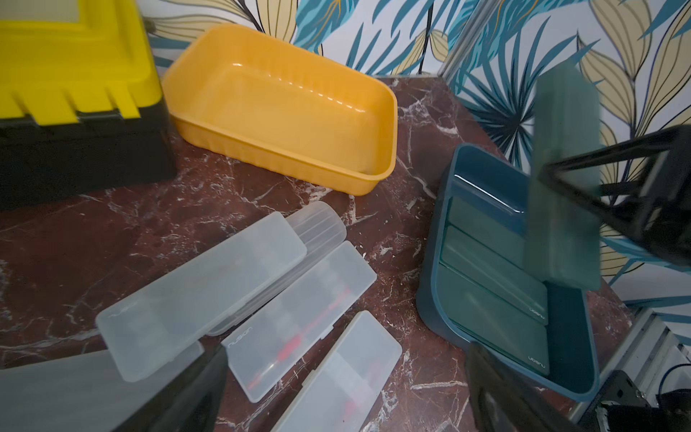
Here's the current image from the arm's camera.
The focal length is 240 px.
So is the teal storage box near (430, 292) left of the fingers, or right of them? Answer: Right
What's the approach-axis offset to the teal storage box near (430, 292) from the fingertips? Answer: 16.5 cm
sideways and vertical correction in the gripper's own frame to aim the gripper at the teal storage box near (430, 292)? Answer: 10.7 cm to the right, 12.8 cm down
